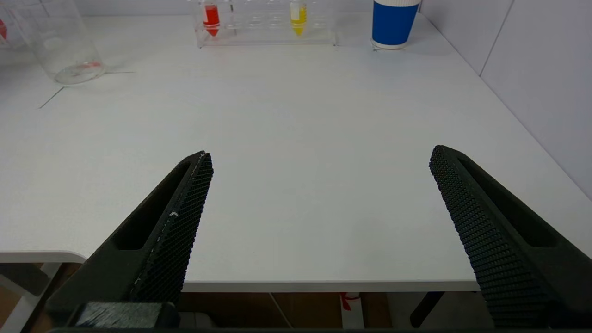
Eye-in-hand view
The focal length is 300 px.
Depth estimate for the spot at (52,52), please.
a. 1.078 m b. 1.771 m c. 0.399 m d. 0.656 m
c
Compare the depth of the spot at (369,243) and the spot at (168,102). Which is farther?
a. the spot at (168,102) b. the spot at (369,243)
a
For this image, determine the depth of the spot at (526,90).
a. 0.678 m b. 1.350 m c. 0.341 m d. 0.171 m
c
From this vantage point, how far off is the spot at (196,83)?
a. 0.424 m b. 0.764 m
a
